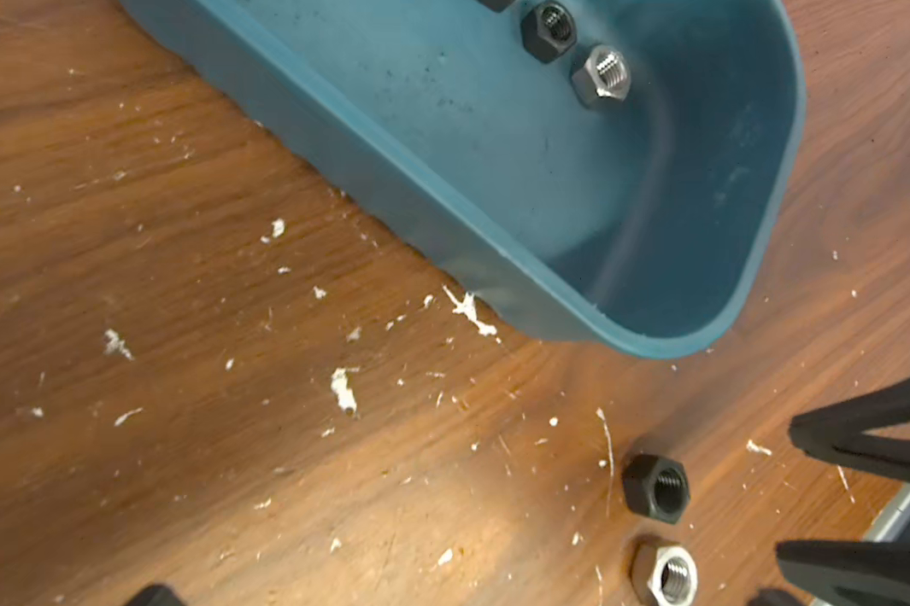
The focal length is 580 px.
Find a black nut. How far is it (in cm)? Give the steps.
Location: (652, 479)
Edges: (622, 476), (689, 497)
Span in the image = √((689 − 622)² + (497 − 476)²) = 70 px
Physical span ≈ 3.0 cm
Depth = focal length × physical span ÷ span in the image = 580 × 3.0 ÷ 70 = 24.9 cm
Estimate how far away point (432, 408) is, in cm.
20.9
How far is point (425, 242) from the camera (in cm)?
19.1
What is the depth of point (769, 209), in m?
0.205
